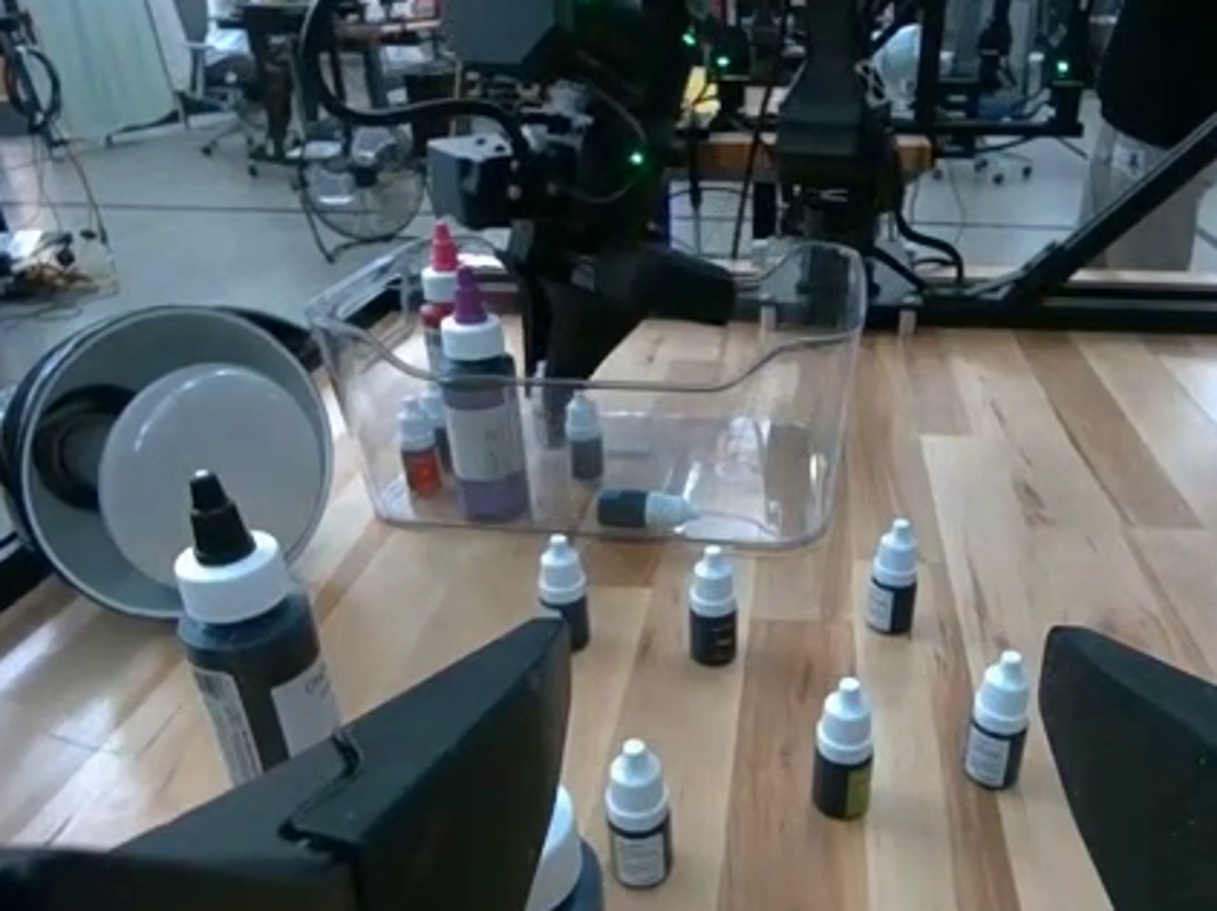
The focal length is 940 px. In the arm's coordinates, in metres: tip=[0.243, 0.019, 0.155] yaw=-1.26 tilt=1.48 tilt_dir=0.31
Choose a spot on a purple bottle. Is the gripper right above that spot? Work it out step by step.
Purple bottle: at (480, 402)
Spot straight below the gripper: below the image
Gap right in the image ≈ -0.133 m
Gap up in the image ≈ 0.319 m
Image right, in the arm's axes = (cos(yaw), sin(yaw)) = (cos(-1.26), sin(-1.26)) = (0.306, -0.952)
Image up, in the arm's axes = (-sin(yaw), cos(yaw)) = (0.952, 0.306)
Move = gap right × image right + gap up × image up = -0.133 × (0.306, -0.952) + 0.319 × (0.952, 0.306) = (0.263, 0.224) m
New position = tip + move = (0.243, 0.019) + (0.263, 0.224) = (0.506, 0.243) m
Distance to move = √(0.263² + 0.224²) = 0.345 m
Lined up (within 0.02 m)? 0.345 ≥ 0.02, so no
